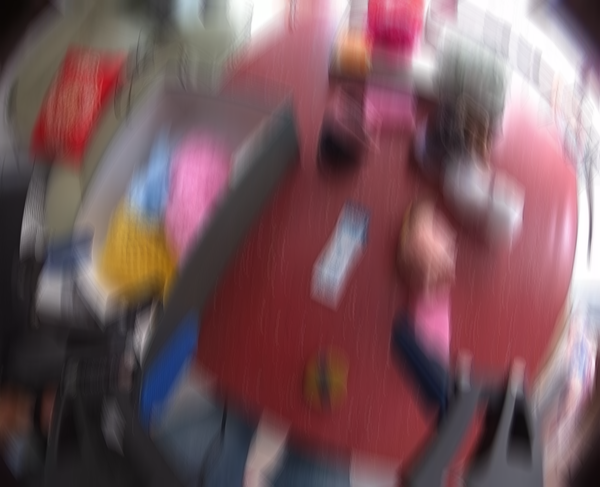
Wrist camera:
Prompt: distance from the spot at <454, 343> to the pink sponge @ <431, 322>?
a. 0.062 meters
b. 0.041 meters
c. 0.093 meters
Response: a.

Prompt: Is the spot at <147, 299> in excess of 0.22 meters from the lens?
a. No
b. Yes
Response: a.

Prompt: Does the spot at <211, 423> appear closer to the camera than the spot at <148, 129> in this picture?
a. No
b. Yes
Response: a.

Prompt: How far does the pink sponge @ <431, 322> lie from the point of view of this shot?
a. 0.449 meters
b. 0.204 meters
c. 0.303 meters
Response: b.

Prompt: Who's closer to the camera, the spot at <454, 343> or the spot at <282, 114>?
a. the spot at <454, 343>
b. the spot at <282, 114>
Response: b.

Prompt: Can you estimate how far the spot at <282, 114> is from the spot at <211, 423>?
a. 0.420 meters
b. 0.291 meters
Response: a.

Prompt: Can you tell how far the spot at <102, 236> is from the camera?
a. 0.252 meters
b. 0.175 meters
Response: a.

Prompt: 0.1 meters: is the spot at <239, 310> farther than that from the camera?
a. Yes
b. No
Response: a.

